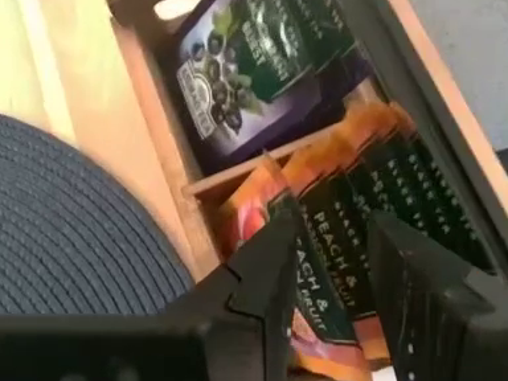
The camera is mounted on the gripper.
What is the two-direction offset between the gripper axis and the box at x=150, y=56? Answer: You'd move 6.9 cm to the left and 3.8 cm up.
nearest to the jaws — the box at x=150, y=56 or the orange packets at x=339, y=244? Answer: The orange packets, it's closer.
